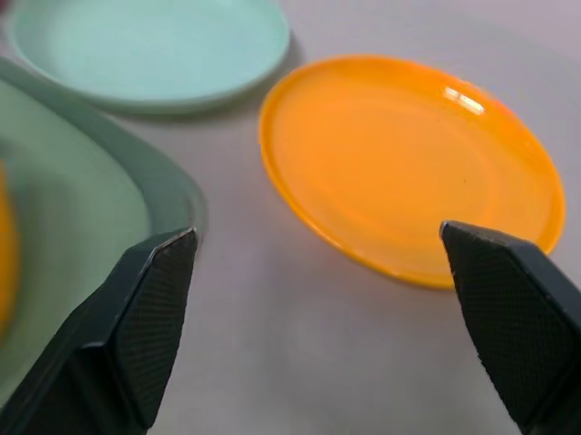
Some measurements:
Query: Who is nearer to the camera, the surface at [391, 166] or the surface at [327, 352]?
Result: the surface at [327, 352]
Query: Okay, the surface at [319, 339] versus the surface at [56, 86]: which one's closer to the camera?
Result: the surface at [319, 339]
Query: Is the surface at [44, 46] more than 5 inches from where the picture was taken? Write 1 for yes and 0 for no.
Result: 1
Query: Please tell me the depth of the surface at [21, 61] as seen from the camera. In inches, please.
Result: ~9.2 inches
Query: Tell me how far into the scene the surface at [542, 363] sits, measured from the camera. In inches, please.
Result: ~2.5 inches
